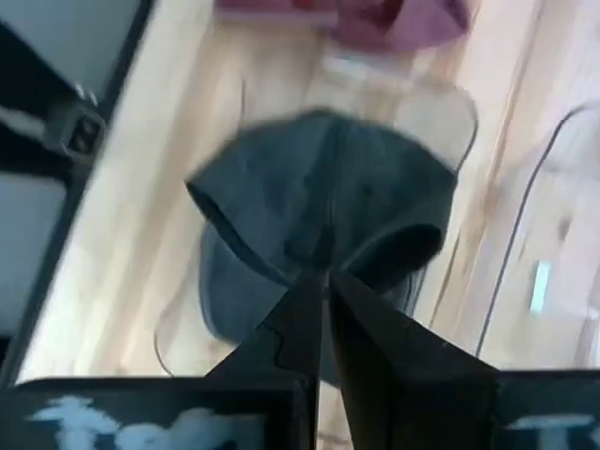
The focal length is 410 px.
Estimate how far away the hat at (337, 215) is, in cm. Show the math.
Physical size ≈ 18.1 cm
Opposite edges: (203, 239), (452, 196)
Apparent size = sqrt((452 - 203)^2 + (239 - 196)^2) = 253 px
Depth = focal length * physical size / apparent size = 410 * 18.1 / 253 = 29.3 cm
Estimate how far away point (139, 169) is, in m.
0.412
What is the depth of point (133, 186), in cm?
41.1
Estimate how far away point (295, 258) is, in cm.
34.0
